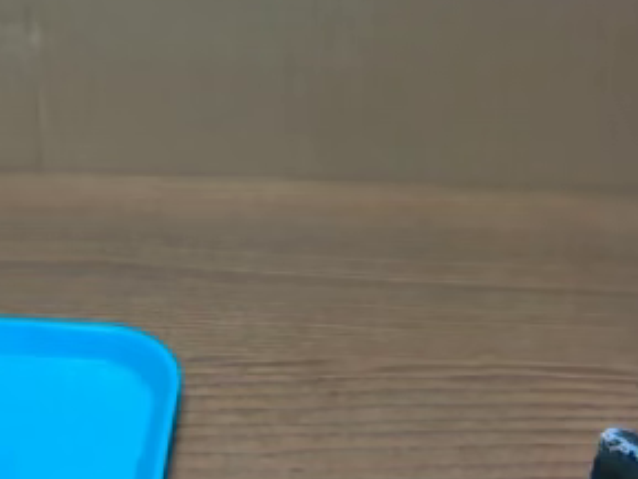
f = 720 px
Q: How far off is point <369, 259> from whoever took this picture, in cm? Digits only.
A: 50.5
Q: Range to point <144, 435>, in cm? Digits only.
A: 33.8
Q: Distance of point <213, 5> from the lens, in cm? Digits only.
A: 55.4
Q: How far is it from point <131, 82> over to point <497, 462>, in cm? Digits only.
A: 40.5
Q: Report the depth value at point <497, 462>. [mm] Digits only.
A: 348
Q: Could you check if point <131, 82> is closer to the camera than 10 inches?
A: No
